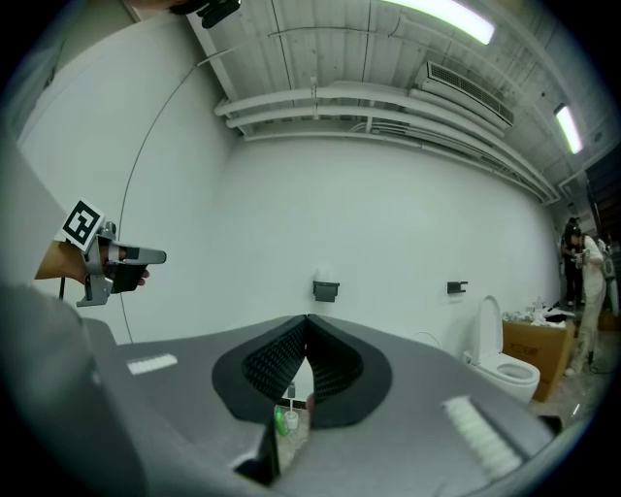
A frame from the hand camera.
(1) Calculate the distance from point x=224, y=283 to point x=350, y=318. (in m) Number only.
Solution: 1.17
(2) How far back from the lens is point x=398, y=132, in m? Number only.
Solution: 1.34
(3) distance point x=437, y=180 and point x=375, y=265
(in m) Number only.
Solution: 1.31
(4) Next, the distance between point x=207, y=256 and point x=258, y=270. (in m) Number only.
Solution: 0.61
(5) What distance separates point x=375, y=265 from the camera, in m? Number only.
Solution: 1.18
